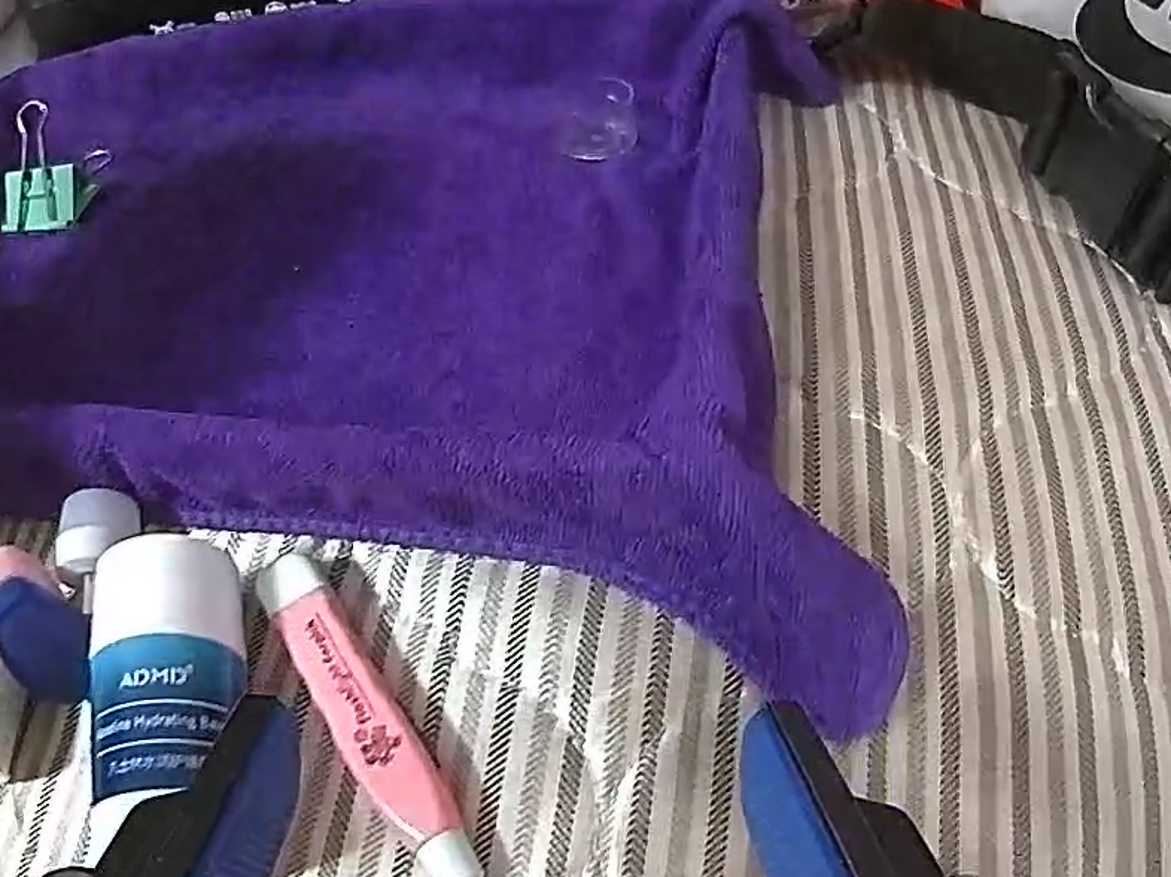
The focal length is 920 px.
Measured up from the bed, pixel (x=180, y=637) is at 3.1 cm.
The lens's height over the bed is 18.4 cm.
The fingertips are 5.8 cm off the bed.
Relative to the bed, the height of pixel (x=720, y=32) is 3.8 cm.
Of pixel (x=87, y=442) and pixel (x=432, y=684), pixel (x=87, y=442) is higher.
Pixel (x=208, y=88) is 1.9 cm above the bed.
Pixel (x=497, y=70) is 1.5 cm above the bed.
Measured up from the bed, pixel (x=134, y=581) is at 3.4 cm.
